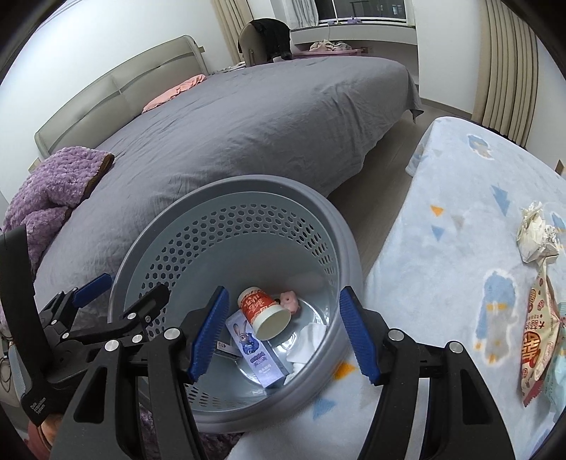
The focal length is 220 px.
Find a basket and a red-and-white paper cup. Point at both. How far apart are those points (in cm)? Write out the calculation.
Basket: at (242, 232), depth ≈ 31.1 cm
Red-and-white paper cup: at (268, 318), depth ≈ 33.2 cm
Difference in the image plane ≈ 14.0 cm
Depth difference = 33.2 - 31.1 = 2.1 cm
Straight-line distance = √(difference in the image plane² + depth difference²) = √(14.0² + 2.1²) = 14.2 cm
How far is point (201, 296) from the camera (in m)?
0.327
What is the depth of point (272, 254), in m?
0.330
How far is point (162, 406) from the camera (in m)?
0.040
